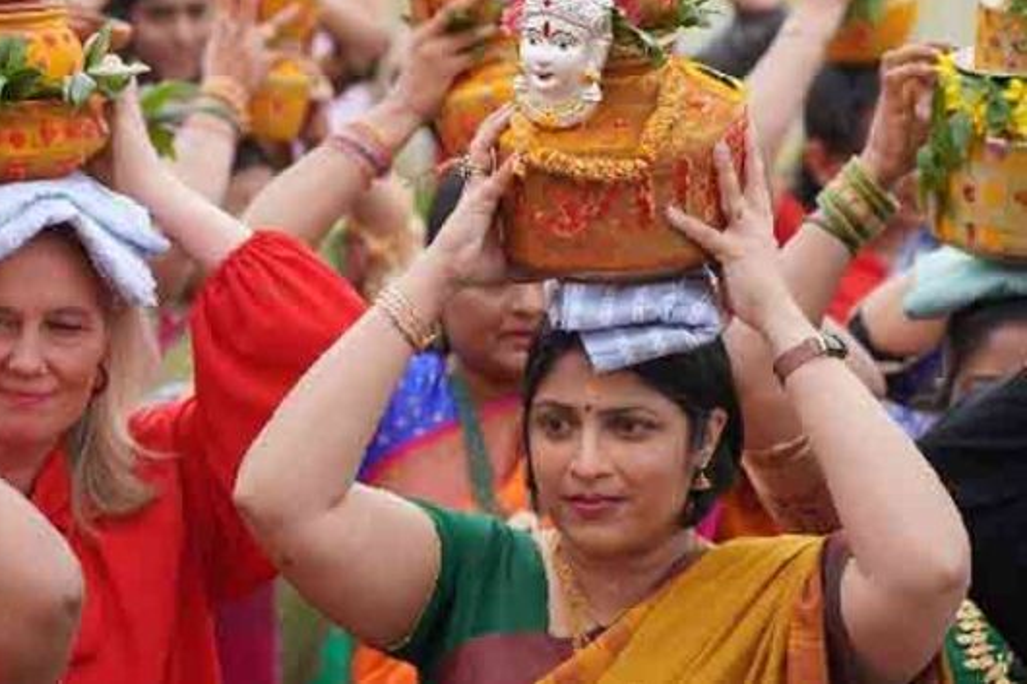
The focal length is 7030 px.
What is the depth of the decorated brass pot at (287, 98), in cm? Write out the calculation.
Edge pixels: (296, 54), (271, 144)
Actual span: about 19.3 cm
Span in the image = sqrt((296 - 271)^2 + (144 - 54)^2) = 93 px
Distance from the camera = focal length * actual span / span in the image = 7030 * 19.3 / 93 = 1458.9 cm
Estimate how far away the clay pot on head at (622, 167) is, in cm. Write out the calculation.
Edge pixels: (499, 153), (742, 153)
Actual span: about 31.5 cm
Span in the image = 742 - 499 = 243 px
Distance from the camera = focal length * actual span / span in the image = 7030 * 31.5 / 243 = 911.3 cm
